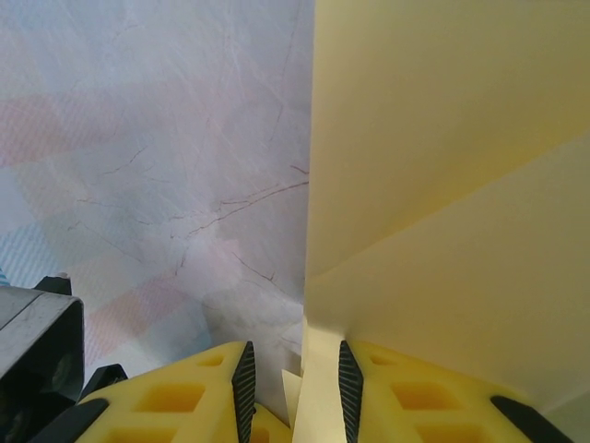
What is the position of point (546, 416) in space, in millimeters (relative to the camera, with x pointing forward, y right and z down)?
(70, 50, 38)

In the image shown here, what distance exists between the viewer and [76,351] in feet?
0.383

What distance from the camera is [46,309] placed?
0.099 m

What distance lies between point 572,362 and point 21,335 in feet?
0.397

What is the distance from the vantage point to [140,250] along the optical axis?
0.527ft

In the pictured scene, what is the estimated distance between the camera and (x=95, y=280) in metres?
0.223

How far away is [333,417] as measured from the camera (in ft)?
0.355

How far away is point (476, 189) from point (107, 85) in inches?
4.72

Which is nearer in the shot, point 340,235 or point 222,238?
point 340,235

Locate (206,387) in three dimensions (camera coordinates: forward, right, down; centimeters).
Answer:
(6.7, -1.6, 3.1)

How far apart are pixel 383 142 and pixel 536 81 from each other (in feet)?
0.083

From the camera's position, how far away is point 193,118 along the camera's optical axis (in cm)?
10.1

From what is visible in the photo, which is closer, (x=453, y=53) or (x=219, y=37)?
(x=453, y=53)

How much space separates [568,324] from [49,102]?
0.196 meters

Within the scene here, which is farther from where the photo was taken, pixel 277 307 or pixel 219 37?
pixel 277 307

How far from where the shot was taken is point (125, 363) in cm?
26.0

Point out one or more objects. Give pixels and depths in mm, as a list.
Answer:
- paper [442, 185]: 65 mm

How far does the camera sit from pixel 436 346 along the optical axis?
0.080 m
